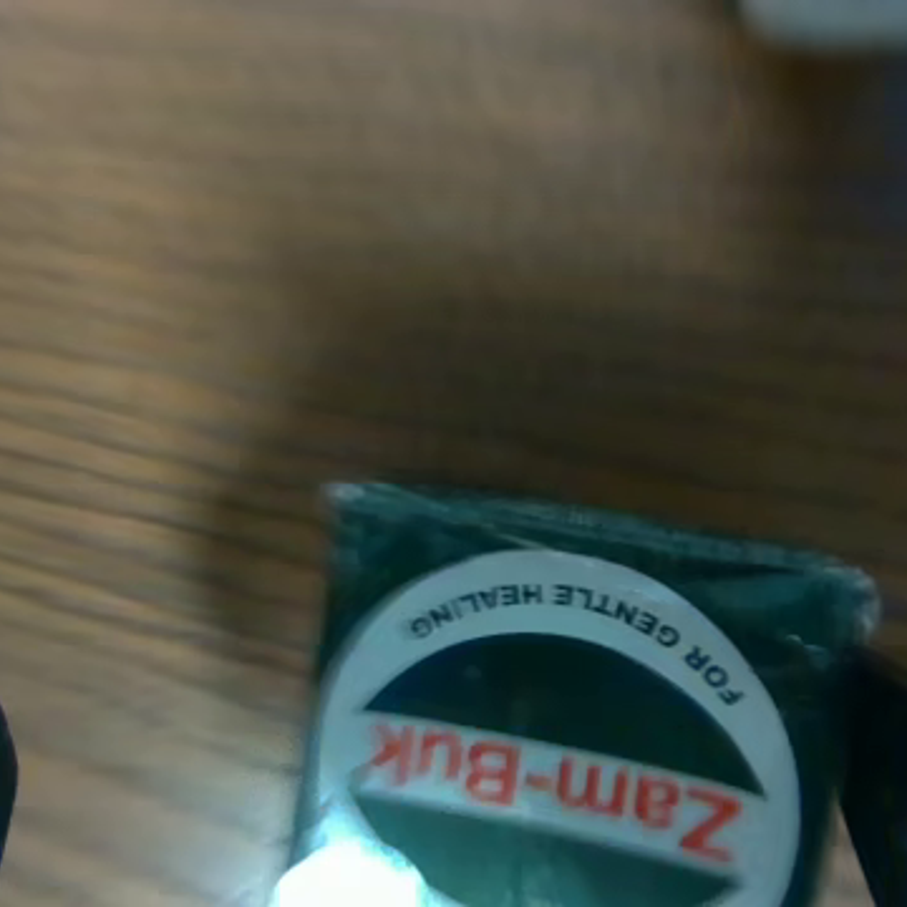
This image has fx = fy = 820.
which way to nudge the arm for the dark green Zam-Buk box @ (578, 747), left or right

Right.

